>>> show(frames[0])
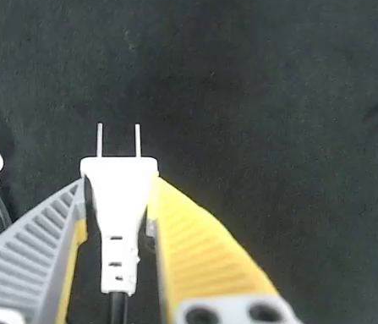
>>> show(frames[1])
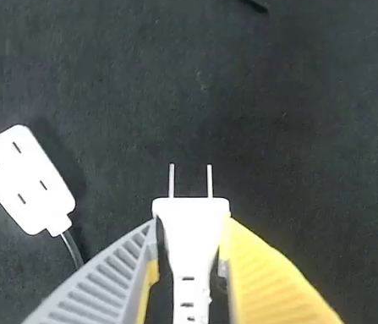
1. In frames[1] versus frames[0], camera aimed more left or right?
left
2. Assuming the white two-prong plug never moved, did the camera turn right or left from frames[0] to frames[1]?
left
